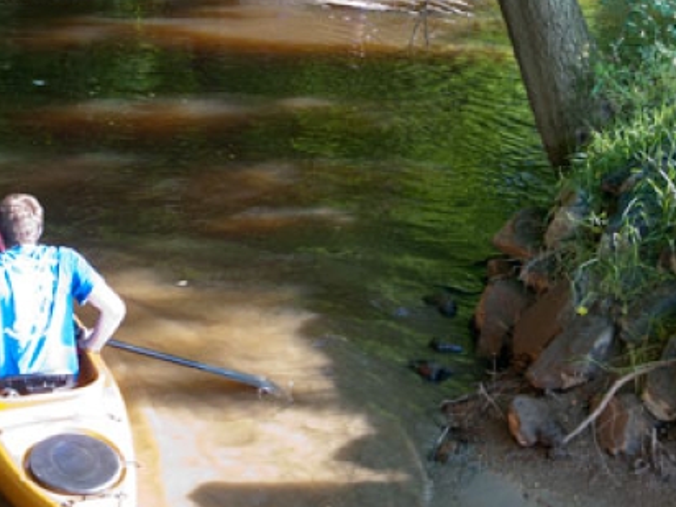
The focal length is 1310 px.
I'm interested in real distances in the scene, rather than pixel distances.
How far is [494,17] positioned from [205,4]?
3.66 meters

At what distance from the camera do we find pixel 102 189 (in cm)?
958

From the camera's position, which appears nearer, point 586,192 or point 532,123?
point 586,192

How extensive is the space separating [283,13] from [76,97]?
4564 millimetres

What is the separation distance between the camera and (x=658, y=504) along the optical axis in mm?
5499

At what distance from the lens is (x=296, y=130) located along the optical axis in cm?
1121

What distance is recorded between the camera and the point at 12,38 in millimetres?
14298

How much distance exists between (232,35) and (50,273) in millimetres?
9472

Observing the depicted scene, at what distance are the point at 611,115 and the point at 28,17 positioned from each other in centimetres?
934

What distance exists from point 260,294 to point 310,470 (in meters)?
2.04

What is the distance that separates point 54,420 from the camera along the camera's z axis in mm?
5633

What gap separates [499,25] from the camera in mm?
15392

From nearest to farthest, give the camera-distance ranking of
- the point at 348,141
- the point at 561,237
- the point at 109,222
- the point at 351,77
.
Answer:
1. the point at 561,237
2. the point at 109,222
3. the point at 348,141
4. the point at 351,77

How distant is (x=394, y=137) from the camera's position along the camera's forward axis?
11118 mm

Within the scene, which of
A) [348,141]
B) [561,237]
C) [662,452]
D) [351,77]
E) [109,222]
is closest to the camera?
[662,452]

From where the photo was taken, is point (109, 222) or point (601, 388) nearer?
point (601, 388)

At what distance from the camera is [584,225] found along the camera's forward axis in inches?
268

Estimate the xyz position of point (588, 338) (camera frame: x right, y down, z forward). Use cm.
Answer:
(115, 39, 609)

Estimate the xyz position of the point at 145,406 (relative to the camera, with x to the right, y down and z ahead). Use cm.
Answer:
(-96, 76, 653)

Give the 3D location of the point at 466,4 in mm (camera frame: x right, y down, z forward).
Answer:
(1646, -3188, 16762)

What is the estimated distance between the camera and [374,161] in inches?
411

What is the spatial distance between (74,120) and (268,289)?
4.15m

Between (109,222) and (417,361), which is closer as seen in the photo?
(417,361)
